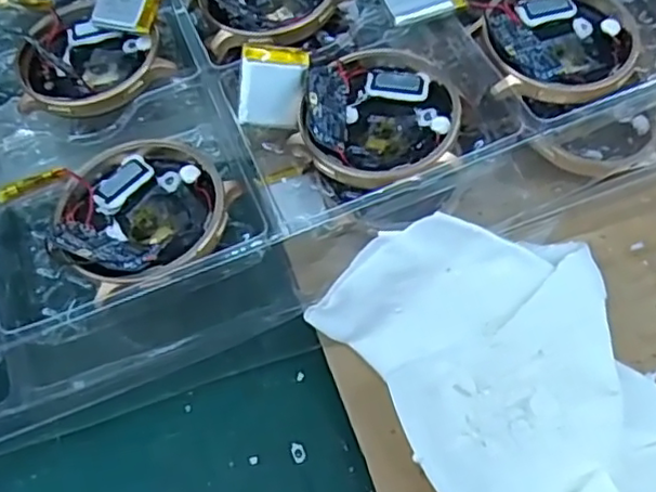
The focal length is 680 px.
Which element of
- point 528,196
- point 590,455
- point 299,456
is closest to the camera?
point 590,455

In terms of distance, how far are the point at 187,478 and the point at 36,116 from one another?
4.69 inches

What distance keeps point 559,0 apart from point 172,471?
18.0 centimetres

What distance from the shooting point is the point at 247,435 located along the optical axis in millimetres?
194

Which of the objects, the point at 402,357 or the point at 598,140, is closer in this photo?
the point at 402,357

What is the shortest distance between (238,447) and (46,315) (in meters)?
0.063

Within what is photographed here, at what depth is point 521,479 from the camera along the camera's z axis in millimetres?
169

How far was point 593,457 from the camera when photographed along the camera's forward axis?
6.59 inches

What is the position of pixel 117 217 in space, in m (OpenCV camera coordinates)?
(-0.057, -0.008, 0.187)

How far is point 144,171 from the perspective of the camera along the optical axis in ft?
0.625

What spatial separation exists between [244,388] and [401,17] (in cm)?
11.5

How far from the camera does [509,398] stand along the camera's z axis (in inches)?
7.10

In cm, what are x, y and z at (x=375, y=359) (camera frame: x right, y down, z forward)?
(1.3, 3.1, 18.8)

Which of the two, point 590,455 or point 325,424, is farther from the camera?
point 325,424

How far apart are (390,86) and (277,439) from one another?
10.6 centimetres

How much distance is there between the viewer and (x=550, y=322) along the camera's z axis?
0.591ft

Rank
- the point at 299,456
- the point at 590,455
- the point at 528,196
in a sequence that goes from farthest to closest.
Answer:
the point at 528,196, the point at 299,456, the point at 590,455

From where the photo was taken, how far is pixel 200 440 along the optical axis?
7.65 inches

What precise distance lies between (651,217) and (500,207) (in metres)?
0.045

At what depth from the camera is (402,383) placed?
17.5 cm

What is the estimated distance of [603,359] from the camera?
176 mm

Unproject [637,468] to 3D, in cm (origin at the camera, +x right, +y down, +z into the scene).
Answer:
(7.8, 5.6, 17.3)
